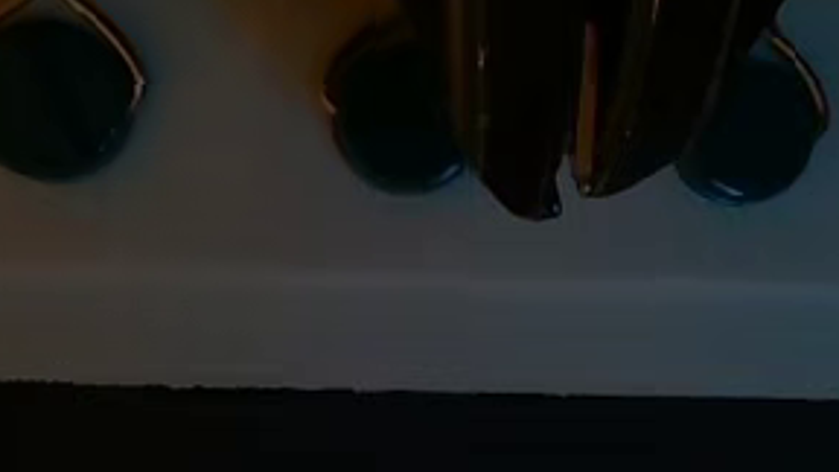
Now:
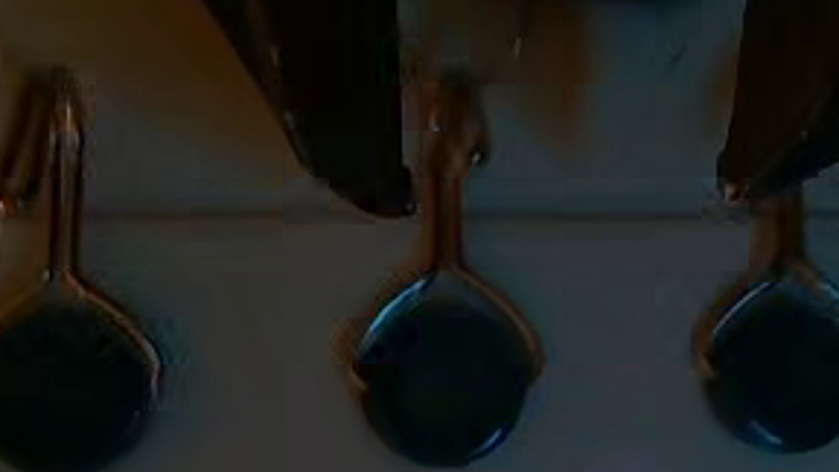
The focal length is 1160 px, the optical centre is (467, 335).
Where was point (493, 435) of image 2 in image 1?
[451, 167]
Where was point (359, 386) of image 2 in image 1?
[330, 110]
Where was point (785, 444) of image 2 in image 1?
[740, 197]
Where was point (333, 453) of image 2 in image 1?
[303, 174]
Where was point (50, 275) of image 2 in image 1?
out of view
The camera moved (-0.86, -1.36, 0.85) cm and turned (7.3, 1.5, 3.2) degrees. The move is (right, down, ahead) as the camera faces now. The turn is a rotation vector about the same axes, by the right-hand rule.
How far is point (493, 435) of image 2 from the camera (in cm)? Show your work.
Same point in image 1: (451, 167)
Lens distortion: small
With the camera's turn undone = (451, 167) rotated by (-7.3, -1.5, -3.2) degrees = (416, 318)
Shift in y = 318 − 435 = -117 px
Pixels from centre = 318 − 335 = -17 px
Depth = (focal length × move down − pixels from centre × move ahead) / shift = (1160 × (-1.36) − (-17) × 0.85) / (-117) = (-1577.6 − (-14.45)) / (-117) = -1563.15 / (-117) = 13.4 cm
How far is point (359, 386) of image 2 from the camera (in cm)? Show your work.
Same point in image 1: (330, 110)
Lens distortion: small
With the camera's turn undone = (330, 110) rotated by (-7.3, -1.5, -3.2) degrees = (293, 269)
Shift in y = 269 − 386 = -117 px
Pixels from centre = 269 − 335 = -66 px
Depth = (focal length × move down − pixels from centre × move ahead) / shift = (1160 × (-1.36) − (-66) × 0.85) / (-117) = (-1577.6 − (-56.1)) / (-117) = -1521.5 / (-117) = 13.0 cm
